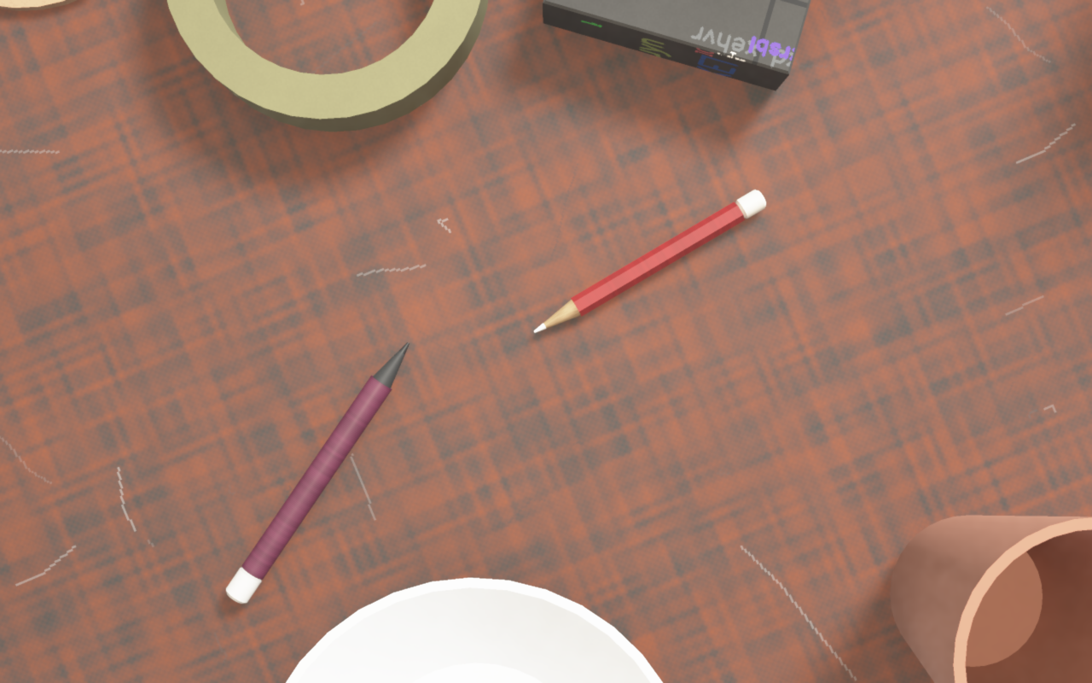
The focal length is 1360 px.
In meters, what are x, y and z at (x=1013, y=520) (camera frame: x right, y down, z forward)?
(0.133, 0.051, 0.386)

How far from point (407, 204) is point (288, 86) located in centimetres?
5.5

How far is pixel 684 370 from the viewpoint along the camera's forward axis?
17.94 inches

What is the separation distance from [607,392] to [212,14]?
177mm

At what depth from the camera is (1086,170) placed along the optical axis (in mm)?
457

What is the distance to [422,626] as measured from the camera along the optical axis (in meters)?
0.439

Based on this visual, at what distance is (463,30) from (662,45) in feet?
0.212

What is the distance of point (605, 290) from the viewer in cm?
44.9

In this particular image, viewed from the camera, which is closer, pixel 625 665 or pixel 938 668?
pixel 938 668

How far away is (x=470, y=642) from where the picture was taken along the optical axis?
0.445m

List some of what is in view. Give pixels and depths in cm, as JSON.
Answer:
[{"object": "pencil", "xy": [658, 259], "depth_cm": 45.0}]

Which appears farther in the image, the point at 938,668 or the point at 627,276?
the point at 627,276

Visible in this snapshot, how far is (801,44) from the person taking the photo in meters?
0.458

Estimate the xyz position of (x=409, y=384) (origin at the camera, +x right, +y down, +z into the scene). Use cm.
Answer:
(-4.6, 1.4, 45.5)

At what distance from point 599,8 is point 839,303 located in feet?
0.413

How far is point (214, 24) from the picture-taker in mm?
434

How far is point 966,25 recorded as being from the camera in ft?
1.502
